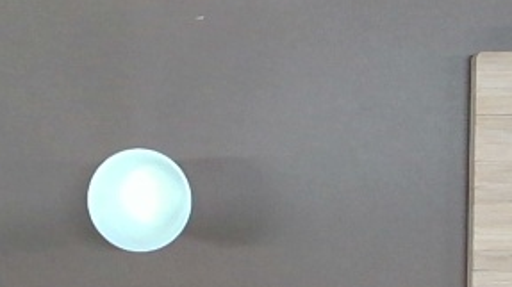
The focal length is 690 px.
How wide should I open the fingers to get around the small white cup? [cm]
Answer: 7.5 centimetres
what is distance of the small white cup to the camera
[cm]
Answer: 50.9 centimetres
